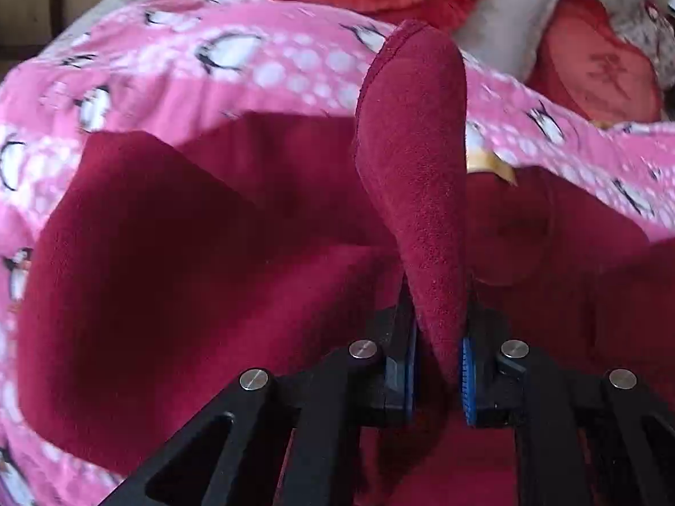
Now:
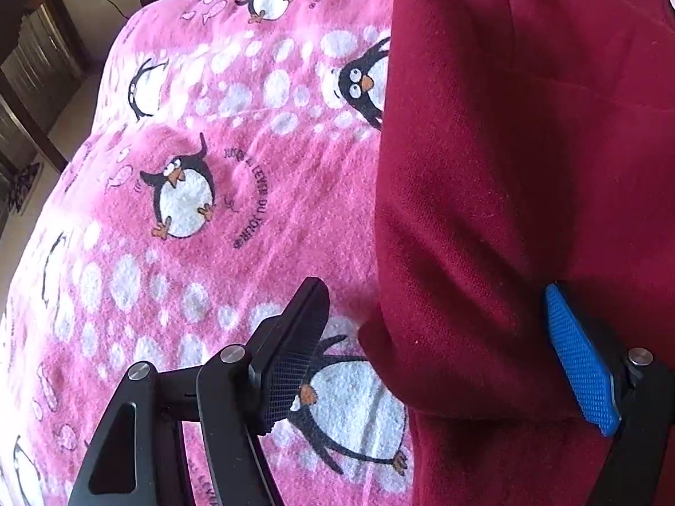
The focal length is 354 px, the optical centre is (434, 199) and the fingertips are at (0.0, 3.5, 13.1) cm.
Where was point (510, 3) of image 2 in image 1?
[232, 159]
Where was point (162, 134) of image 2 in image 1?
[16, 222]
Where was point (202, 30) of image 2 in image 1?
[49, 121]
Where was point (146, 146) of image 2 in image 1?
[5, 229]
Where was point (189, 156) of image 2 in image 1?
[30, 249]
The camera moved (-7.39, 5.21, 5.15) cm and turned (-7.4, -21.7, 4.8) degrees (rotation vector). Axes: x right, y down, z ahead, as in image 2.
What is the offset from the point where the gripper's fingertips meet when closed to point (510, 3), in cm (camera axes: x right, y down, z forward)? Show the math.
Same point in image 1: (232, 159)
Lens distortion: too large to triangulate
Depth ~ 14.5 cm
Right of the camera ~ 3.6 cm
Down from the camera ~ -9.2 cm
From the fingertips = (right, down, depth) - fingertips = (3.6, -9.2, 14.5) - (0.0, 3.5, 13.1) = (3.6, -12.7, 1.4) cm
Between the fingers? no
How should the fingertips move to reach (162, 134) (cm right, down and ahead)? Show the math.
Same point in image 1: (16, 222)
Lens distortion: too large to triangulate
Depth ~ 15.1 cm
Right of the camera ~ -15.1 cm
Down from the camera ~ -3.6 cm
From the fingertips = (right, down, depth) - fingertips = (-15.1, -3.6, 15.1) - (0.0, 3.5, 13.1) = (-15.1, -7.1, 2.0) cm
Between the fingers? no
